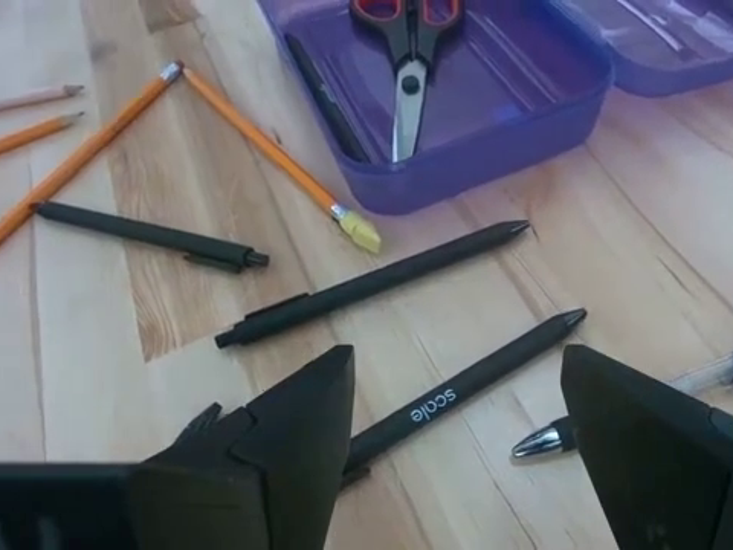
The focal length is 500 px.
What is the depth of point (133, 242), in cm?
24.8
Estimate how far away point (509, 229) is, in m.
0.22
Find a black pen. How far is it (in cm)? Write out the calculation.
Position in the image: (307, 306)
Edge pixels: (215, 341), (528, 223)
Size in pixels = √((528 − 215)² + (341 − 223)²) = 335 px
True size ≈ 14.5 cm
Distance = focal length × true size ÷ size in pixels = 500 × 14.5 ÷ 335 = 21.6 cm
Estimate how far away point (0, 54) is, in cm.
35.6
